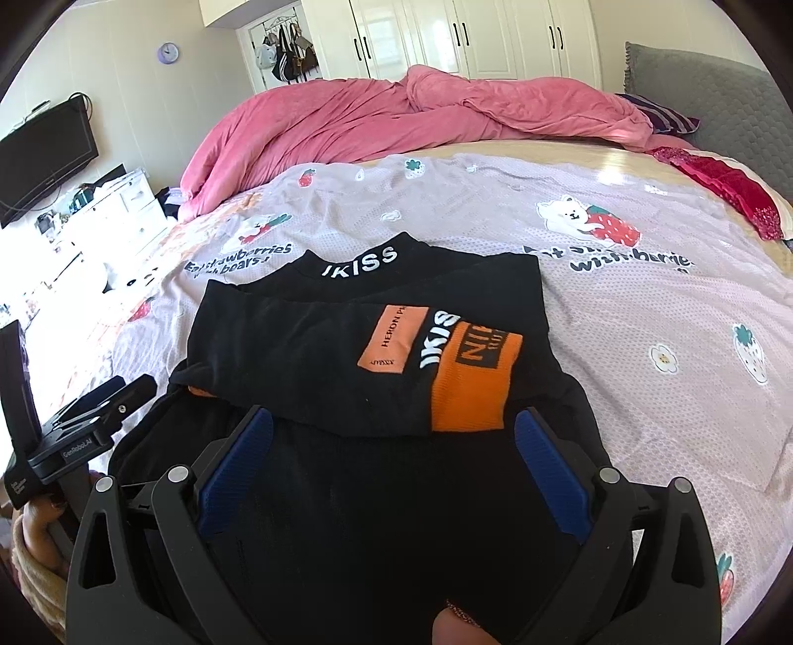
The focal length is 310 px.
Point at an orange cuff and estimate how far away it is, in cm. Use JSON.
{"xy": [471, 382], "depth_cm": 19.7}
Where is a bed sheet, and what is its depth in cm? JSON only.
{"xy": [645, 322], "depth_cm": 21.5}
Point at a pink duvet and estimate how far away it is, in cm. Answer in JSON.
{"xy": [371, 119], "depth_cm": 86.4}
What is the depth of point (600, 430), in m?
0.162
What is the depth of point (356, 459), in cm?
18.5
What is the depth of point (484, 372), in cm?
19.8
